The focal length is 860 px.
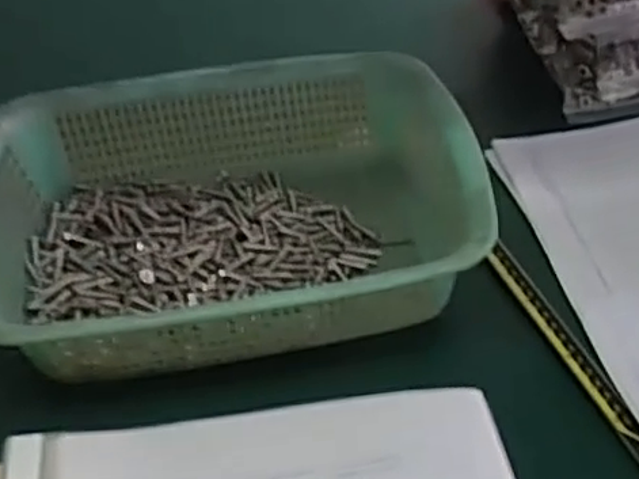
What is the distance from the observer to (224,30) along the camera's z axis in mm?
1221

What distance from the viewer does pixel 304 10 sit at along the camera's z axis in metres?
1.230

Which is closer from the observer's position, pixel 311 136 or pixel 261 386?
pixel 261 386

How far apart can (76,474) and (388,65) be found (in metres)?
0.326

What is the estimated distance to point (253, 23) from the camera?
122.5cm

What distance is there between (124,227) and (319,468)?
0.808 ft

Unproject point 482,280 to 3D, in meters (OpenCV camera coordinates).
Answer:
(0.105, 0.026, 0.548)

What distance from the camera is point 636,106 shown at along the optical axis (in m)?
0.669

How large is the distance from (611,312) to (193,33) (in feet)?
2.751

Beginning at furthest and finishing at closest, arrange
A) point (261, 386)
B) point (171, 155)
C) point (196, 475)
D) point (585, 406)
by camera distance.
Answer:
point (171, 155)
point (261, 386)
point (585, 406)
point (196, 475)

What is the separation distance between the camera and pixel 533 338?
0.511 meters

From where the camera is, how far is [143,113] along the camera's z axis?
0.599 m

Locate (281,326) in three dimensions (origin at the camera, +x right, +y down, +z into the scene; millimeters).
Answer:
(-22, 52, 520)

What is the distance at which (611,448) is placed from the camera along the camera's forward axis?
0.456 metres

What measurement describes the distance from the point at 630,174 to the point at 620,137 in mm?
44

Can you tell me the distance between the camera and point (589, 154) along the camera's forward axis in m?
0.641

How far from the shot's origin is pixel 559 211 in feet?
1.936

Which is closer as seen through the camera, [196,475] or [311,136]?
[196,475]

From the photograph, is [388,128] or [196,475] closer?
[196,475]

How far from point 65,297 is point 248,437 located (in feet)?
0.568

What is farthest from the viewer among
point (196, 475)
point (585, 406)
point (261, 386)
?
point (261, 386)

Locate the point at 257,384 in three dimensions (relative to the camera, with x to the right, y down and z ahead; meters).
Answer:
(-0.039, 0.094, 0.558)

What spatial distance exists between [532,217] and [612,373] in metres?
0.140
